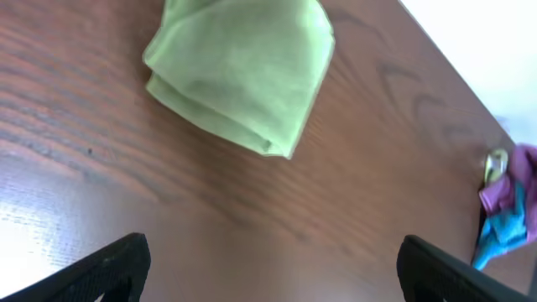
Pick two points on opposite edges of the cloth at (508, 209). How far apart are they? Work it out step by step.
Physical span: about 21.3 cm
Endpoints: (504, 252), (514, 148)
Span in pixels = sqrt((514 - 504)^2 + (252 - 148)^2) = 104 px
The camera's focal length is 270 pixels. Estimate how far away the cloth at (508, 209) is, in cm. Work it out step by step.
Distance = focal length * physical span / span in pixels = 270 * 21.3 / 104 = 55.3 cm
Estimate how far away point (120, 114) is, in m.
0.214
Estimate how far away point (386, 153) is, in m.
0.392
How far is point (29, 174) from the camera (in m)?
0.188
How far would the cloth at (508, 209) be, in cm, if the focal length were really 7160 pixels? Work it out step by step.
Distance = focal length * physical span / span in pixels = 7160 * 21.3 / 104 = 1466.4 cm
